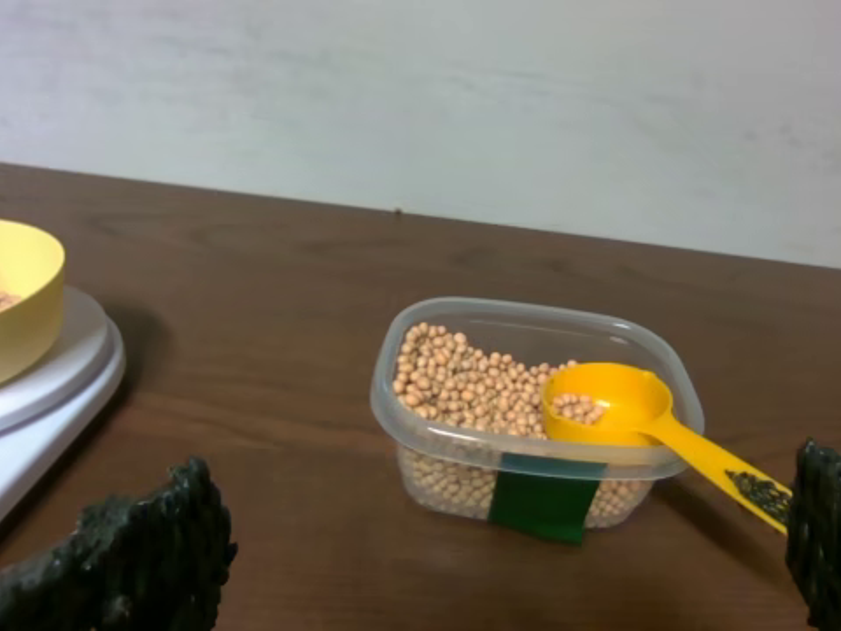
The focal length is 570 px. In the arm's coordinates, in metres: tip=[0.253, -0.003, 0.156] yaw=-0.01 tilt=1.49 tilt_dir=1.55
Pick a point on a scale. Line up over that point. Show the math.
Scale: at (9, 428)
Spot straight below the gripper: below the picture
Offset right in the picture ≈ -0.214 m
Offset up in the picture ≈ 0.137 m
Picture right, in the arm's axes = (cos(yaw), sin(yaw)) = (cos(-0.01), sin(-0.01)) = (1.000, -0.010)
Picture up, in the arm's axes = (-sin(yaw), cos(yaw)) = (0.010, 1.000)
Move = offset right × picture right + offset up × picture up = -0.214 × (1.000, -0.010) + 0.137 × (0.010, 1.000) = (-0.213, 0.139) m
New position = tip + move = (0.253, -0.003) + (-0.213, 0.139) = (0.040, 0.136) m
Length of the move = √((-0.213)² + 0.139²) = 0.254 m
Lined up before the move (within 0.02 m)? 0.254 ≥ 0.02, so no
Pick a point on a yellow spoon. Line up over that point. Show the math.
Yellow spoon: at (608, 388)
Spot straight below the gripper: below the picture
Offset right in the picture ≈ 0.075 m
Offset up in the picture ≈ 0.186 m
Picture right, in the arm's axes = (cos(yaw), sin(yaw)) = (cos(-0.01), sin(-0.01)) = (1.000, -0.010)
Picture up, in the arm's axes = (-sin(yaw), cos(yaw)) = (0.010, 1.000)
Move = offset right × picture right + offset up × picture up = 0.075 × (1.000, -0.010) + 0.186 × (0.010, 1.000) = (0.077, 0.185) m
New position = tip + move = (0.253, -0.003) + (0.077, 0.185) = (0.330, 0.182) m
Length of the move = √(0.077² + 0.185²) = 0.200 m
Lined up before the move (within 0.02 m)? 0.200 ≥ 0.02, so no
